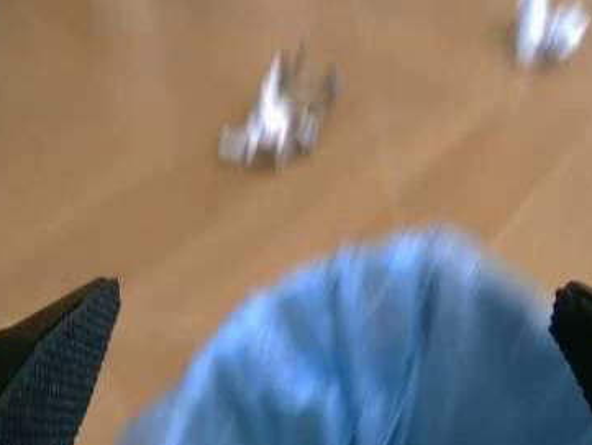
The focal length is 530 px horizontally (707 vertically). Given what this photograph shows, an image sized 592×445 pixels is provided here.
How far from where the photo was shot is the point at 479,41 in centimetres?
104.2

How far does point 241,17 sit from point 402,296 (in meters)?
0.86

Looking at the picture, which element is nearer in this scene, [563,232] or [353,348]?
[353,348]

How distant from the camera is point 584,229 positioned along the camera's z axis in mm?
712

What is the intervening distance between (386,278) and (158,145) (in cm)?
57.1

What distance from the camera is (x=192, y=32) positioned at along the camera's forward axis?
104.5cm

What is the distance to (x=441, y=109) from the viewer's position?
89.3 cm

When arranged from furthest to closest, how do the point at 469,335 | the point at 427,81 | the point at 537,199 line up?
the point at 427,81 > the point at 537,199 > the point at 469,335

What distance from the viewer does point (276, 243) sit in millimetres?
681

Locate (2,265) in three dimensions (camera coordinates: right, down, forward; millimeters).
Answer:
(-363, 40, 650)

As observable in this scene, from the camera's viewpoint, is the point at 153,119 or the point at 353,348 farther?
the point at 153,119

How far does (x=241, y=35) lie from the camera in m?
1.04

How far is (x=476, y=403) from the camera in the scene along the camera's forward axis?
0.32 meters

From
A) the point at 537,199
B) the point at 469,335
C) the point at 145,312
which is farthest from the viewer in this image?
the point at 537,199

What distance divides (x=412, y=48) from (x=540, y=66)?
0.761 ft

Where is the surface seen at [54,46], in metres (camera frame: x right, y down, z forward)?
(-0.448, -0.242, 1.004)

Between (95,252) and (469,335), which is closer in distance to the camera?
(469,335)

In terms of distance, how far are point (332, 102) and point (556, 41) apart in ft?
1.42

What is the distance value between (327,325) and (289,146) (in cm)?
47.6

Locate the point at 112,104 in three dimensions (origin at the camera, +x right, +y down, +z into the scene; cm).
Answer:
(-30.1, -14.4, 88.3)

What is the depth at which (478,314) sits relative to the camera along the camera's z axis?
30.5cm

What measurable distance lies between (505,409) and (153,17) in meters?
0.96

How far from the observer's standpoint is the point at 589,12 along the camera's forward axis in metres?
1.14
